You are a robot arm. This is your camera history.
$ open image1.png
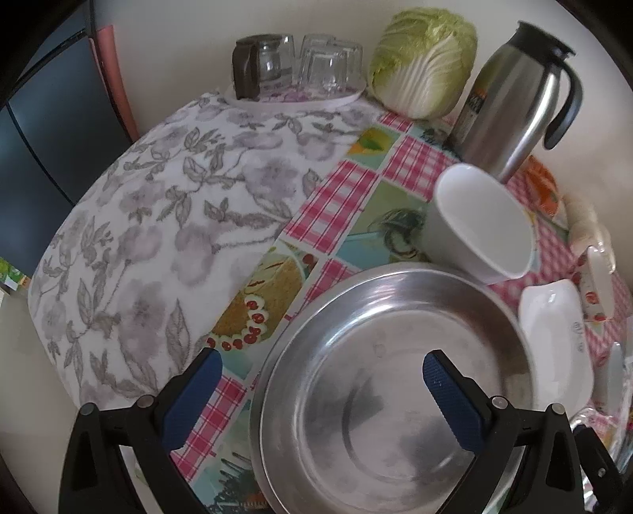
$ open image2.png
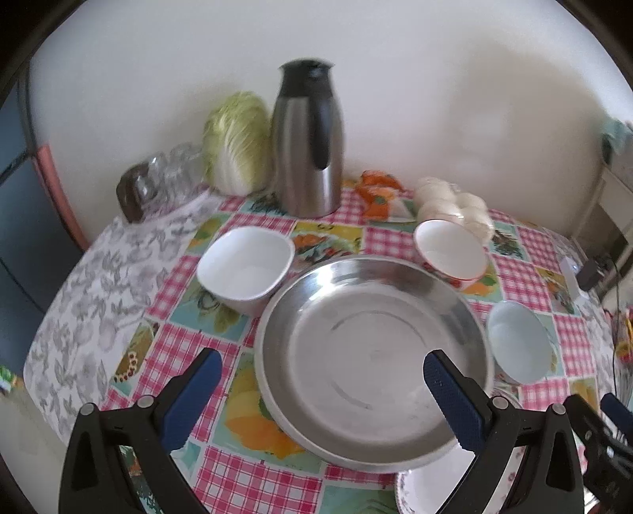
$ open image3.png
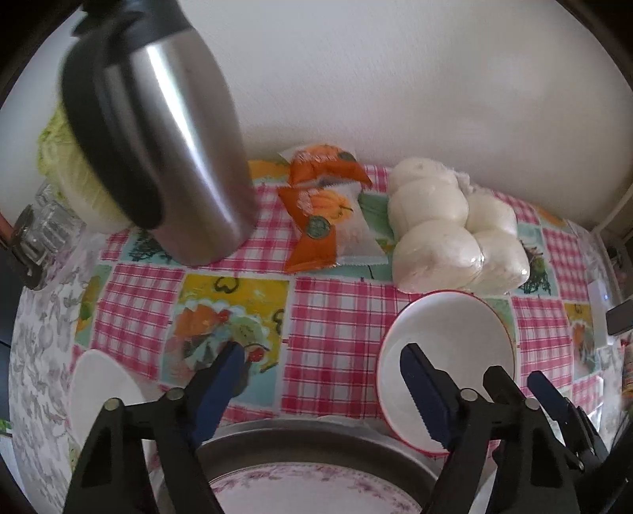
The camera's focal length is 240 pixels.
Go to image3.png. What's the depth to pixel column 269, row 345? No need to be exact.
198 millimetres.

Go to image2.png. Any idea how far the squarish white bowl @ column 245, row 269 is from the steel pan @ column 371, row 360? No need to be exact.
215 millimetres.

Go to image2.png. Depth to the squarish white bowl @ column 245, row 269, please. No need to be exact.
338 millimetres.

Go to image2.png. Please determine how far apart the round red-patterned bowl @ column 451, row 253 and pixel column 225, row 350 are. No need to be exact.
327 millimetres.

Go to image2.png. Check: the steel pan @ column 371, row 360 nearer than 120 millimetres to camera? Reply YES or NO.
NO.

